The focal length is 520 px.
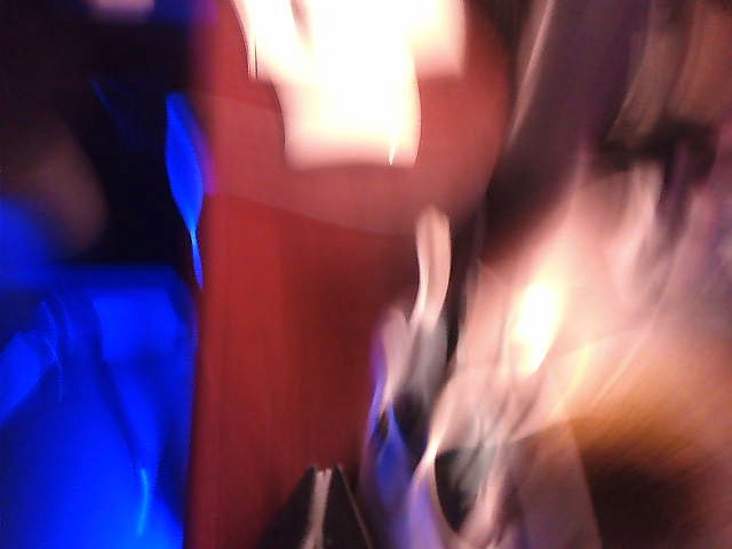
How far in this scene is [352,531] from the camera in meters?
0.079

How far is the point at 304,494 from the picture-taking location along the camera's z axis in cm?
8.8
